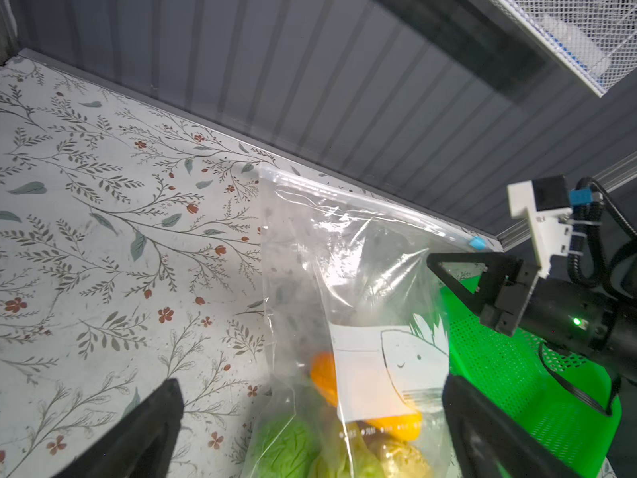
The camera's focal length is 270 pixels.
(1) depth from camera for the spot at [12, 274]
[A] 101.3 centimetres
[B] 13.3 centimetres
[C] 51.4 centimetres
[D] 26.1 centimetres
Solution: [D] 26.1 centimetres
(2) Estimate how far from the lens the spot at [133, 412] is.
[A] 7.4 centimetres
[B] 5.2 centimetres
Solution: [A] 7.4 centimetres
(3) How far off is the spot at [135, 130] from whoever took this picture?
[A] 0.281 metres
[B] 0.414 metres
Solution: [B] 0.414 metres
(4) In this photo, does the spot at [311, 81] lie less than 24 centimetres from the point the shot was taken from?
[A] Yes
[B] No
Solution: [B] No
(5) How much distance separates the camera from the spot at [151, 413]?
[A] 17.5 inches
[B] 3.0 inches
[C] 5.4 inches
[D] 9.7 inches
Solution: [B] 3.0 inches
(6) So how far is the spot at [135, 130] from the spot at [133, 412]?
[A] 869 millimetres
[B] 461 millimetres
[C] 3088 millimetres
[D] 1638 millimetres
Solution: [B] 461 millimetres
